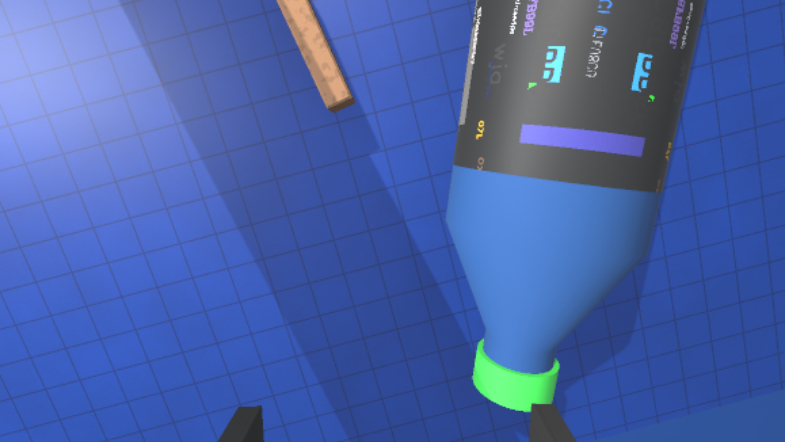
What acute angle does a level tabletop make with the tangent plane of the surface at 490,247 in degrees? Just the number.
53
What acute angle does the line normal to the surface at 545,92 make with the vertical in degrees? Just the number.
30
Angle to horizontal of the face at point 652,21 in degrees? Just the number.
10
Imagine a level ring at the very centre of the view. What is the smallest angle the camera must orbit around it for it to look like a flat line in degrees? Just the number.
79
